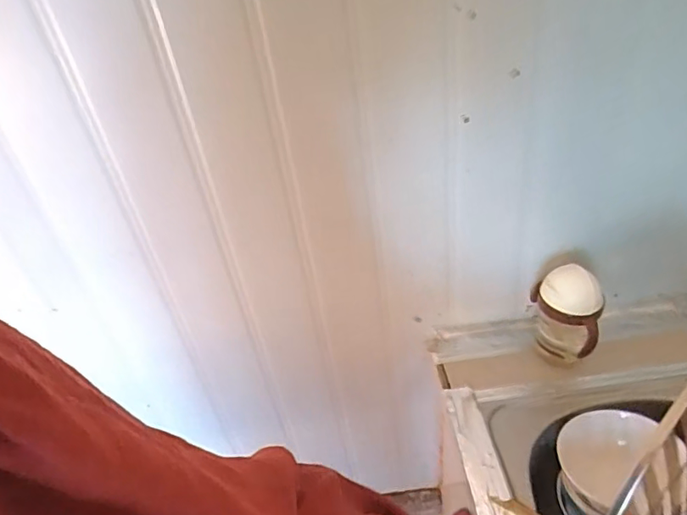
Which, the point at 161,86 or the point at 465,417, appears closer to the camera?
the point at 161,86

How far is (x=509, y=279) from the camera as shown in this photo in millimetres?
747

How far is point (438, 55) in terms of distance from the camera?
1.831 feet

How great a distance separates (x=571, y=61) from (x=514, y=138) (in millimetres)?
100

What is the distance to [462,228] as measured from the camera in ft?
2.30

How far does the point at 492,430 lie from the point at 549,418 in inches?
2.98

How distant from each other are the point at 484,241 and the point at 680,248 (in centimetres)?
27.9

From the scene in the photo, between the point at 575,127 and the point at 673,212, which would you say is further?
the point at 673,212

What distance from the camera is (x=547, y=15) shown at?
0.53 m

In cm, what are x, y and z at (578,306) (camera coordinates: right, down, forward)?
(29.4, 6.1, 64.3)

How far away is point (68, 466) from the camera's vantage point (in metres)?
0.16

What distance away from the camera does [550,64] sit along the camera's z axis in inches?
22.24

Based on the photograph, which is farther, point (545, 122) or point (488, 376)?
point (488, 376)

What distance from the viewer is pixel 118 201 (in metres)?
0.62

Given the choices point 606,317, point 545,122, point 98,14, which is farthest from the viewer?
point 606,317

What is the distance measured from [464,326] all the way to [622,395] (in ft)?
0.74

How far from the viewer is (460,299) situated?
30.22 inches

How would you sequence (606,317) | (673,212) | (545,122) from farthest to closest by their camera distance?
(606,317) > (673,212) > (545,122)

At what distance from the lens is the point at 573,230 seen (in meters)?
0.71

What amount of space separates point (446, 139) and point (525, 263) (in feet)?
0.76

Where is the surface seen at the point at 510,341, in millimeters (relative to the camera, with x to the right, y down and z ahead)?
(251, 127, 775)

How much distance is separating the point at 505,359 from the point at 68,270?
610mm

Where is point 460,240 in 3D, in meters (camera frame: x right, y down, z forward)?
(0.163, -0.023, 0.717)
